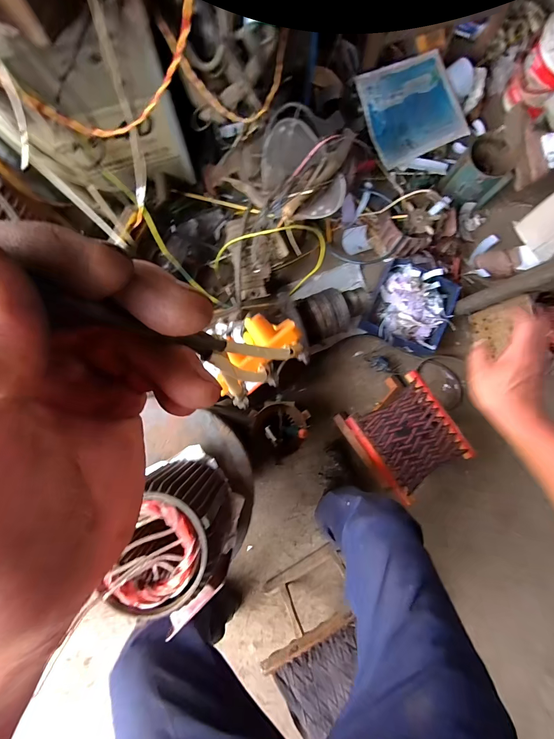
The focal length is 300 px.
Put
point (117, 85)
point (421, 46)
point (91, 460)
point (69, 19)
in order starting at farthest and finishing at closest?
point (421, 46) → point (117, 85) → point (69, 19) → point (91, 460)

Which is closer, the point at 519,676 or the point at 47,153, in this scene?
the point at 47,153

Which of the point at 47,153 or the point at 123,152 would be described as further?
the point at 123,152

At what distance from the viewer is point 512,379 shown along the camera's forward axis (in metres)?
0.35

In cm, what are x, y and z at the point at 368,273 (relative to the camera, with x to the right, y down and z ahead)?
(31.3, -32.9, 102.7)

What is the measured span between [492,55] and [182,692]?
1975 millimetres

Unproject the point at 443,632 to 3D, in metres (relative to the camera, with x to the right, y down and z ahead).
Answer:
(0.223, 0.351, 0.402)

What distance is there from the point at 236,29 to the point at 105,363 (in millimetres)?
789

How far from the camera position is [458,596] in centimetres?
101.2

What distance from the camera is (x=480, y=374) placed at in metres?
0.38

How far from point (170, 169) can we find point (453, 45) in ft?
3.66

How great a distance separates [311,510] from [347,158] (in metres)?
1.03

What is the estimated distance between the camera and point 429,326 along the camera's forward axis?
3.150 ft

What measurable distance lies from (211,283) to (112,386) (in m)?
0.97

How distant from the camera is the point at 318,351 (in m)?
1.03

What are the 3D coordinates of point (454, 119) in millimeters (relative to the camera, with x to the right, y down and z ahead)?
(617, -866, 1044)

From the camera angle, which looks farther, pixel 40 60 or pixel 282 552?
pixel 282 552

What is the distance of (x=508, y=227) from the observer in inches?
41.91

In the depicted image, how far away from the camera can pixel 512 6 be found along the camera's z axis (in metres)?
1.11

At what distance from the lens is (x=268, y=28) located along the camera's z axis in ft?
1.91

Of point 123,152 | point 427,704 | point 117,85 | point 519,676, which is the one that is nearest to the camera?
point 427,704

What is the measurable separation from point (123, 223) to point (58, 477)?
2.820 feet

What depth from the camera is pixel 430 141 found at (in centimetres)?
102.9
